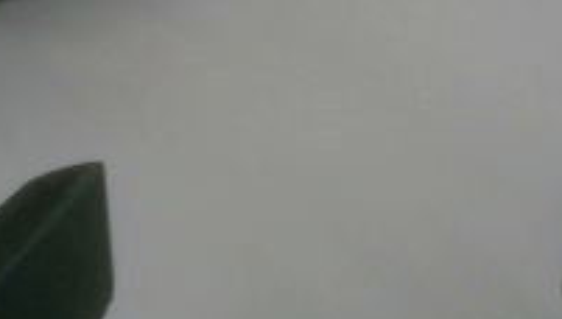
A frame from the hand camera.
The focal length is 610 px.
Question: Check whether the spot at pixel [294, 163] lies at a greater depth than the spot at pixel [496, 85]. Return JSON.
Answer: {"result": false}

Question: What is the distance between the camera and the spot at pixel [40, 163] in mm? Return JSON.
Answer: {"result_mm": 271}

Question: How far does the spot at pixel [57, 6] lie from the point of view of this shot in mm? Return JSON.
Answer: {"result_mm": 369}

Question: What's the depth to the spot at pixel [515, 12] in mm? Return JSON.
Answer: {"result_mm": 372}

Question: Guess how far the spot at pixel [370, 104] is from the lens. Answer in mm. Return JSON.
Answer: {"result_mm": 304}

